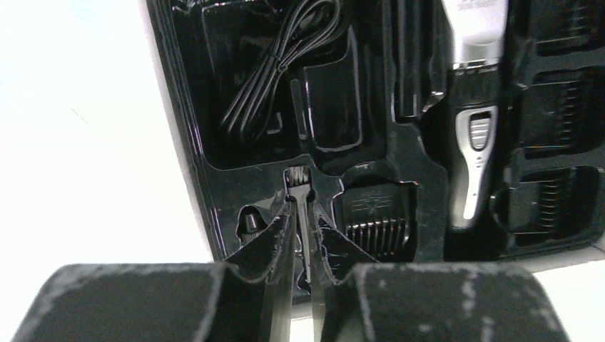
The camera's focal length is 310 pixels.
To tow the small black comb attachment at column 376, row 214 farther from the silver-and-black clipper at column 476, row 121, which way should the robot drag it, left or right?
left
In the camera's view, should the gripper head right or left to get from the small black comb attachment at column 376, row 214 to the silver-and-black clipper at column 476, row 121?
right
If the photo were rotated a quarter turn clockwise, would the black tray at column 182, row 128 end up nearer the top or bottom?
top
A vertical line starts at the photo's centre and slides sideways. To cross the black tray at column 182, row 128 before reaching a side edge, which way should it slide, right or left?
left
If detections are sorted by top-left-origin y in descending order, which comes first, the thin black brush at column 299, row 184 or the silver-and-black clipper at column 476, row 121?
the thin black brush
